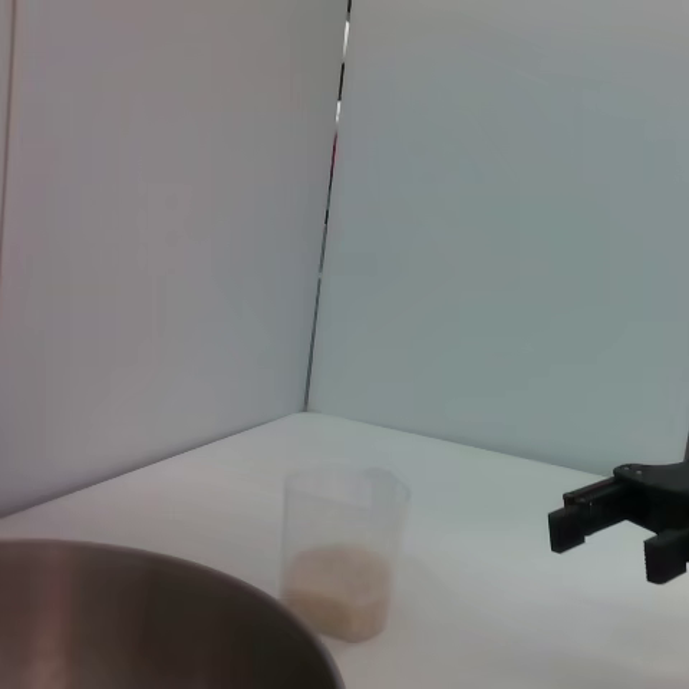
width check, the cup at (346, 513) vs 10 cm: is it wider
no
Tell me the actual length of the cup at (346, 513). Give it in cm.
9.9 cm
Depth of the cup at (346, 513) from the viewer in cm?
45.9 cm
